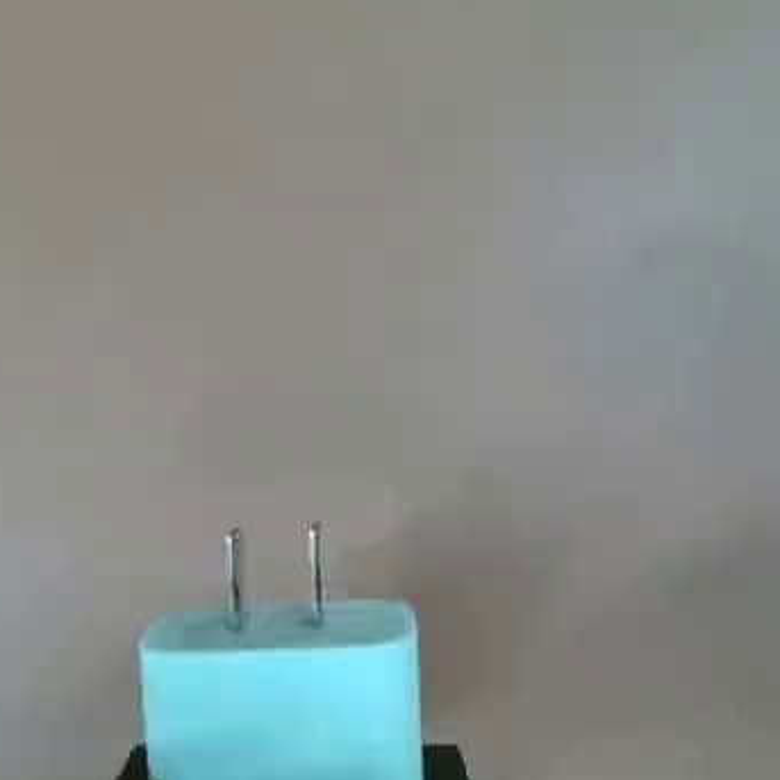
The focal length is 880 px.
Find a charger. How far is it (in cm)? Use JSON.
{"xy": [285, 728], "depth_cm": 12.5}
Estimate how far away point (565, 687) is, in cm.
19.6
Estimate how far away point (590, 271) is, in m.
0.196
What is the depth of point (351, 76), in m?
0.201
